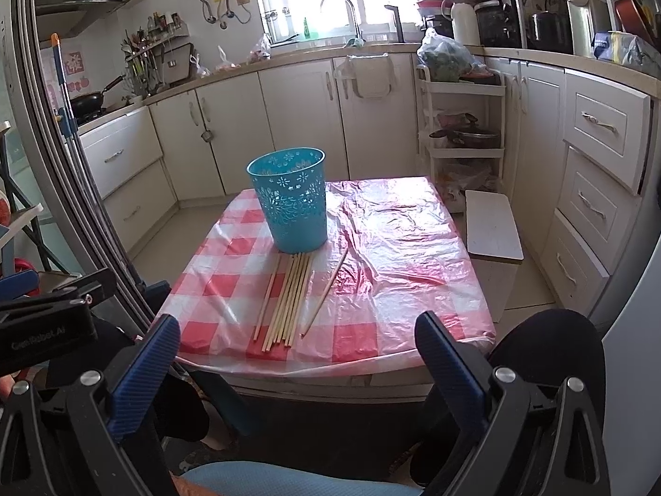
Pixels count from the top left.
**Question:** I need the width of the teal basket.
**Answer:** approximately 10.8 cm

**Question:** What would a ruler say the teal basket is, lengthwise?
**Answer:** approximately 19.5 cm

**Question:** Please estimate how far the wooden chopstick located at (335, 272) lies from the teal basket located at (288, 179).
**Answer:** approximately 16.1 cm

**Question:** please estimate depth for the wooden chopstick located at (335, 272)
**Answer:** approximately 44.9 cm

